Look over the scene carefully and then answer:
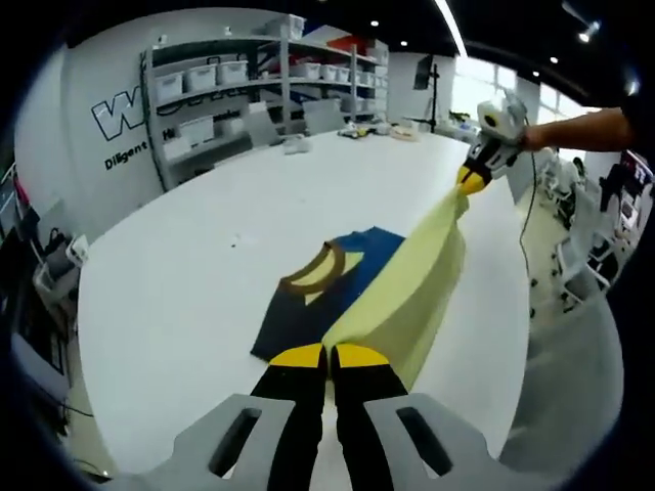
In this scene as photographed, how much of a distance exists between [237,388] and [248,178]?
69.1cm

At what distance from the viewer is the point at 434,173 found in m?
0.765

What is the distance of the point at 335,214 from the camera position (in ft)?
1.700

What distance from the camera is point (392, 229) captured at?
466 millimetres

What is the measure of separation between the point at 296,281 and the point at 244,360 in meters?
0.154

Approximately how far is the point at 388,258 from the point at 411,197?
28.2cm

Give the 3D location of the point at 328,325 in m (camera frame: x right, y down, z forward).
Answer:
(-0.005, 0.112, 0.286)

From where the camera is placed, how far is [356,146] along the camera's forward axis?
1032 mm

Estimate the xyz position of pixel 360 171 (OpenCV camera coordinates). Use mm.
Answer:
(104, -264, 748)

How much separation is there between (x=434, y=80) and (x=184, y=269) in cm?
238.1

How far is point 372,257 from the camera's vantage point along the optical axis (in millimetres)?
393

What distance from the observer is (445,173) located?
777 millimetres

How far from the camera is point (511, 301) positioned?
0.295m

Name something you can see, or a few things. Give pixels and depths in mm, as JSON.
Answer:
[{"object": "brown collar", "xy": [315, 269], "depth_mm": 373}, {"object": "round white table", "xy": [184, 297], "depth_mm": 320}]

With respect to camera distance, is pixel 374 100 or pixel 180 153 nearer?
pixel 180 153

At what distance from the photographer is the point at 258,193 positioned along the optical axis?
61.8 centimetres

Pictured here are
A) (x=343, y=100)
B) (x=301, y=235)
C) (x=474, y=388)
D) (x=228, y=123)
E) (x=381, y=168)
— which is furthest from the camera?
(x=343, y=100)

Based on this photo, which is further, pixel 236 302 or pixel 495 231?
pixel 495 231
